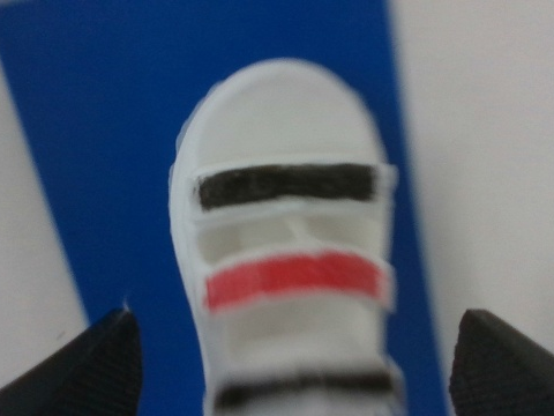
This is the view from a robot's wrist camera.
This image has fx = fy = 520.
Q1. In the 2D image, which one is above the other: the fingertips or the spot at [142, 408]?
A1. The fingertips.

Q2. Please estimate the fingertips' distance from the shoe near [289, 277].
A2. 0.02 metres.

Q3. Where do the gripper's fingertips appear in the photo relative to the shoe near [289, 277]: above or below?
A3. Below.

